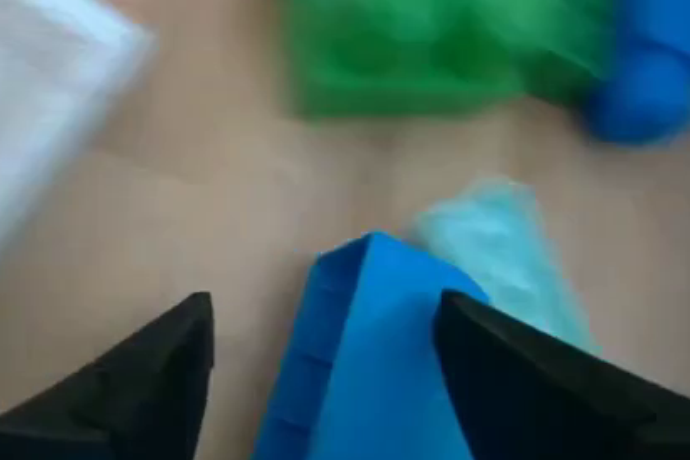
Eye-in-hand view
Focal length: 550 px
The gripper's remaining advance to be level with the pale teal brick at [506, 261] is 0.026 metres.
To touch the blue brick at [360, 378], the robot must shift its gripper 0.006 metres right, 0.007 metres down and 0.012 metres back.
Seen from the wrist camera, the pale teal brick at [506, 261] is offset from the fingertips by 0.047 metres right.
